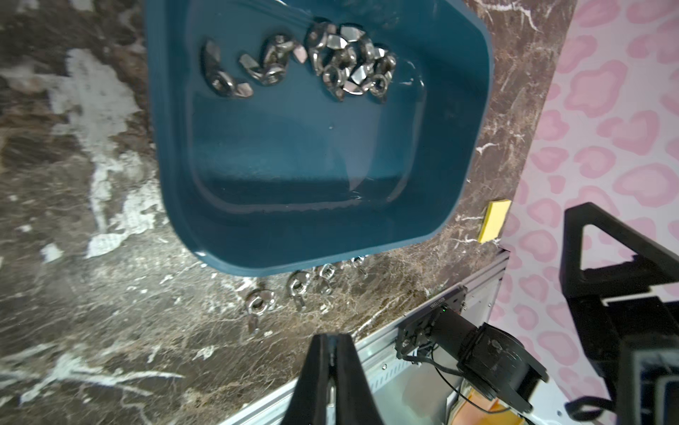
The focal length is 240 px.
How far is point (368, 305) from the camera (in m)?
0.318
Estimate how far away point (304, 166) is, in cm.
19.7
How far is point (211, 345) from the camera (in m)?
0.204
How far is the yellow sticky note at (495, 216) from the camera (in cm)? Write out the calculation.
Actual size ≈ 8.0 cm
Endpoints: (487, 241), (501, 200)
Size in the image = √((501 - 487)² + (241 - 200)²) = 43 px
Distance from the camera = focal length · actual size / size in the image = 240 · 8.0 / 43 = 44.7 cm
